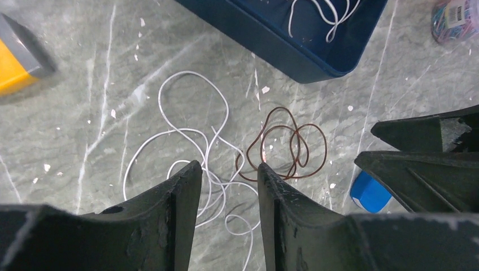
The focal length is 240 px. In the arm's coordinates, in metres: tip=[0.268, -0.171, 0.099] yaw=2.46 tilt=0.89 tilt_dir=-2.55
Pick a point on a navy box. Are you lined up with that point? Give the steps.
Navy box: pixel (313, 60)
Going straight down, the gripper lands at: (200, 149)
Offset right in the image ≈ 0.084 m
Offset up in the image ≈ 0.079 m
Image right, in the arm's axes = (cos(yaw), sin(yaw)) = (cos(2.46), sin(2.46)) = (-0.777, 0.630)
Image up, in the arm's axes = (-sin(yaw), cos(yaw)) = (-0.630, -0.777)
Move = offset right × image right + offset up × image up = 0.084 × (-0.777, 0.630) + 0.079 × (-0.630, -0.777) = (-0.115, -0.008) m
Goal = tip + move = (0.268, -0.171) + (-0.115, -0.008) = (0.153, -0.179) m
Distance to move = √((-0.115)² + (-0.008)²) = 0.115 m
Lined up (within 0.02 m)? 0.115 ≥ 0.02, so no
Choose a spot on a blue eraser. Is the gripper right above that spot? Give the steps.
Blue eraser: pixel (370, 194)
Going straight down, the gripper lands at: (200, 149)
Offset right in the image ≈ 0.195 m
Offset up in the image ≈ -0.055 m
Image right, in the arm's axes = (cos(yaw), sin(yaw)) = (cos(2.46), sin(2.46)) = (-0.777, 0.630)
Image up, in the arm's axes = (-sin(yaw), cos(yaw)) = (-0.630, -0.777)
Move = offset right × image right + offset up × image up = 0.195 × (-0.777, 0.630) + (-0.055) × (-0.630, -0.777) = (-0.117, 0.166) m
Goal = tip + move = (0.268, -0.171) + (-0.117, 0.166) = (0.151, -0.005) m
Distance to move = √((-0.117)² + 0.166²) = 0.203 m
Lined up (within 0.02 m)? 0.203 ≥ 0.02, so no
